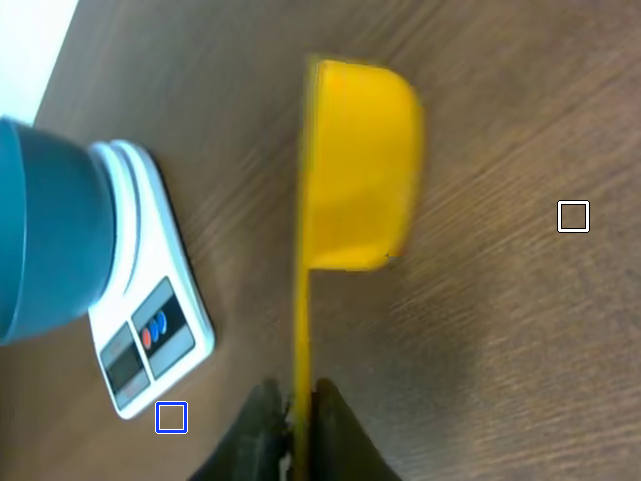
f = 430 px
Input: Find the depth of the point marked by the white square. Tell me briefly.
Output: Roughly 15.5 centimeters from the viewpoint.
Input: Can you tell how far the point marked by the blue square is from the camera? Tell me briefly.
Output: 33.1 centimeters, roughly.
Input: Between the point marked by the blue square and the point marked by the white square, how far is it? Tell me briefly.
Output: Around 30.6 centimeters.
